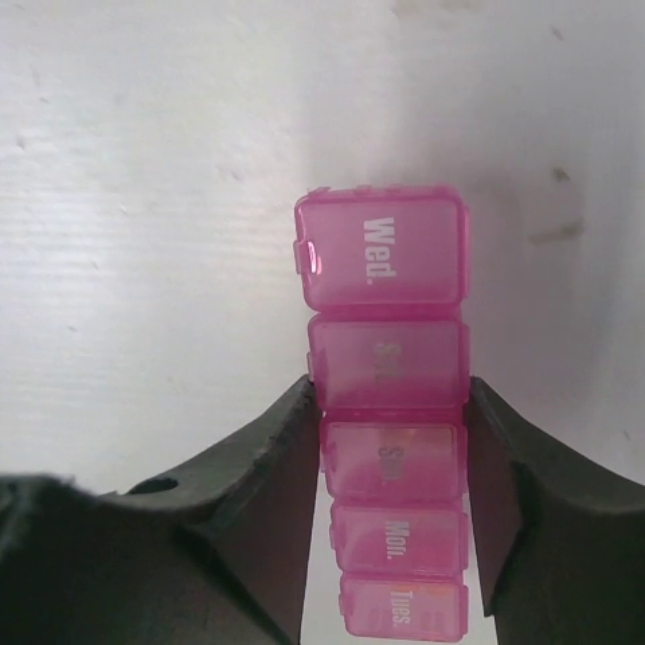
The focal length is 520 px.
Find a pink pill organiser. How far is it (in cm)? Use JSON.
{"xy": [414, 610], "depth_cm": 15.7}
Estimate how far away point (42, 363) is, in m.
0.185
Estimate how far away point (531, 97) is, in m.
0.138
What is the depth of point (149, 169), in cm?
15.7
